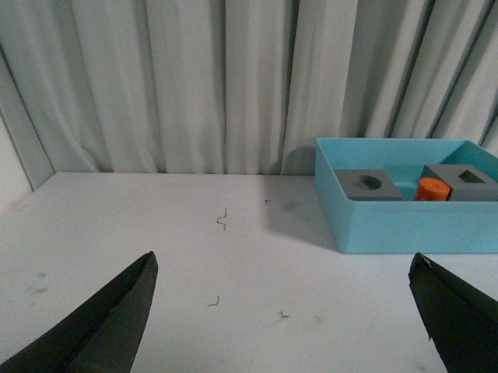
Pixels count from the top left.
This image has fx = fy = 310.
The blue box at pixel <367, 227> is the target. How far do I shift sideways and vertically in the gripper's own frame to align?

Right by 163 millimetres and down by 200 millimetres.

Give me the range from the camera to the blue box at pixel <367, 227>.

448 millimetres.

